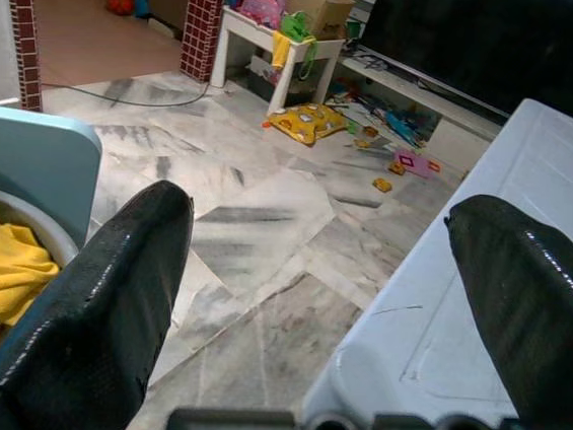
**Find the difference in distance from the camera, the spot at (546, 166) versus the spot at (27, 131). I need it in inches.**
roughly 3.6 inches

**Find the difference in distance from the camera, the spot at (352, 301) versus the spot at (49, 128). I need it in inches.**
roughly 30.5 inches

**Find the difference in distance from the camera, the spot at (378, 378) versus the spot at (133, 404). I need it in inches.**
roughly 4.1 inches

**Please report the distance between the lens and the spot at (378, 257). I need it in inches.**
roughly 53.6 inches

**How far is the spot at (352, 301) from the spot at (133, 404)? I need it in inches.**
roughly 45.1 inches

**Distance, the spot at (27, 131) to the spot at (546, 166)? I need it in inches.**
roughly 22.5 inches

